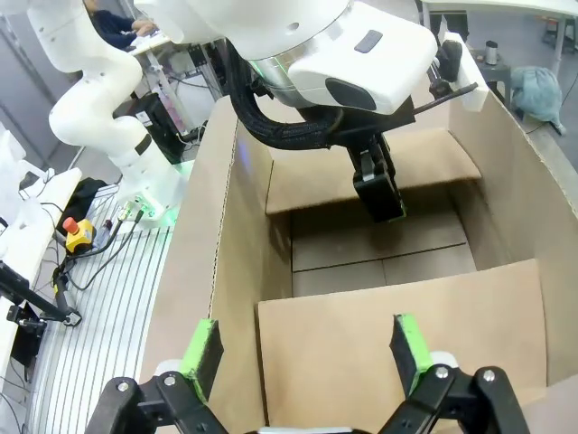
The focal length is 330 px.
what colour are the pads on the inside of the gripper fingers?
they're bright green and black.
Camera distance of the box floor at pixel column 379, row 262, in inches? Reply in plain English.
The distance from the camera to the box floor at pixel column 379, row 262 is 19.2 inches.
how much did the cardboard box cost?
can't tell from the photo
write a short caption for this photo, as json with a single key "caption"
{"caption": "a robot gripper reaching over an open cardboard box, with a white robot arm above it"}
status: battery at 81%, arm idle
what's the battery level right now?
the battery is at 81%.
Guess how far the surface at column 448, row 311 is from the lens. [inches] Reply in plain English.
The range from the camera to the surface at column 448, row 311 is 9.7 inches.
